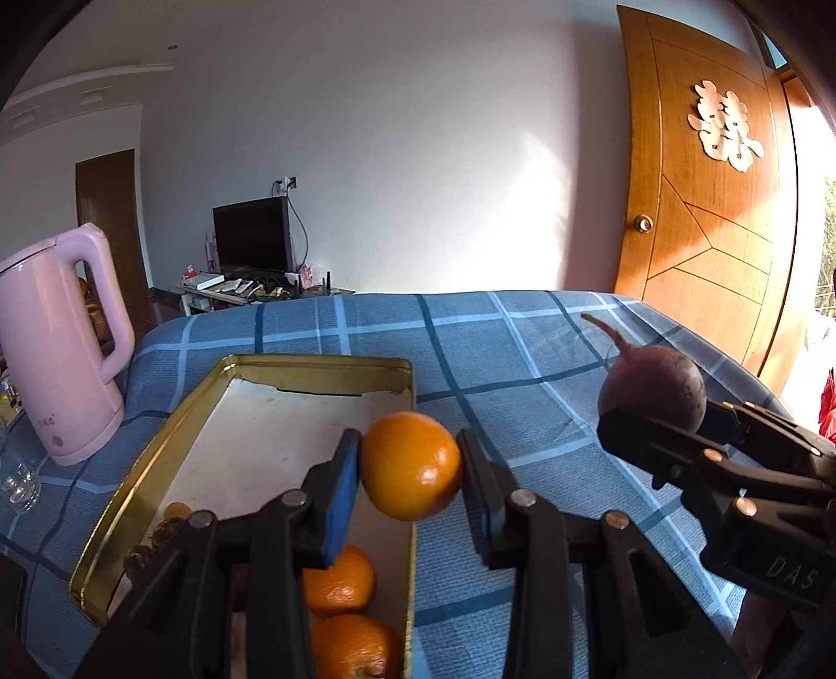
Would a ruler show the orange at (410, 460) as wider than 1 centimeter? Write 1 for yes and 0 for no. 1
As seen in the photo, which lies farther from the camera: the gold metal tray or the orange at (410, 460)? the gold metal tray
